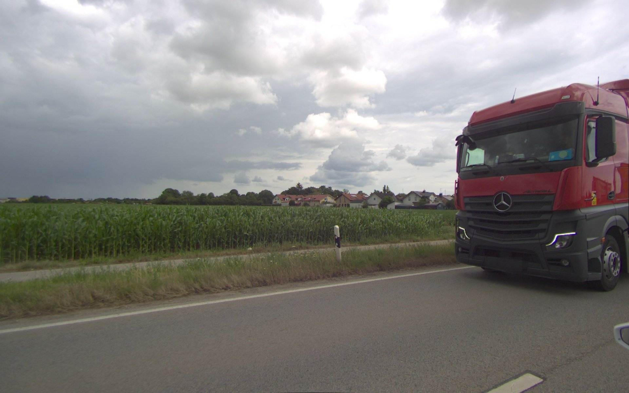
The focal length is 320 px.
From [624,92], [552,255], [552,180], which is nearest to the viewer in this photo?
[552,255]

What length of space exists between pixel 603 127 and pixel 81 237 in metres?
14.4

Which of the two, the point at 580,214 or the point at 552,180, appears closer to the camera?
the point at 580,214

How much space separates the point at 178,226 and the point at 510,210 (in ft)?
36.6

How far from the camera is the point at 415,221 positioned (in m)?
18.2

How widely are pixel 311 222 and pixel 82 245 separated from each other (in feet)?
27.9

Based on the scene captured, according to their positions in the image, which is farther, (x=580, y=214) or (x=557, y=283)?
(x=557, y=283)

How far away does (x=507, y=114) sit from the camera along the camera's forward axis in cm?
699

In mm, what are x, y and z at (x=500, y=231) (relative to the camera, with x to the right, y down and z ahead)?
(3885, 668, 6813)

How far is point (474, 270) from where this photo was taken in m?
7.41

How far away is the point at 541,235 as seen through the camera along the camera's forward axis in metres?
6.14

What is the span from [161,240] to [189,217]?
4.02 ft

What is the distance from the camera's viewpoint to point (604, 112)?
6.11 metres

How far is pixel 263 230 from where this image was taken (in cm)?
1351

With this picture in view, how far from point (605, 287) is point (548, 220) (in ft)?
4.83

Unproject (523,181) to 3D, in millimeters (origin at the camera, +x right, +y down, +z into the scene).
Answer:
(4088, -321, 6377)

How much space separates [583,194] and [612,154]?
2.71ft

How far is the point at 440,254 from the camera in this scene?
29.0 feet

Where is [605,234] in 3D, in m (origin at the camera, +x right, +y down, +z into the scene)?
(5.23, 0.62, 5.85)

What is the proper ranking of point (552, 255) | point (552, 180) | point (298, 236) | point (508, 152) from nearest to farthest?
1. point (552, 255)
2. point (552, 180)
3. point (508, 152)
4. point (298, 236)

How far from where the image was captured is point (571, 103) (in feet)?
19.7

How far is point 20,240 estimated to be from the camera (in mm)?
10265

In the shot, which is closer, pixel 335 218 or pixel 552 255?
pixel 552 255
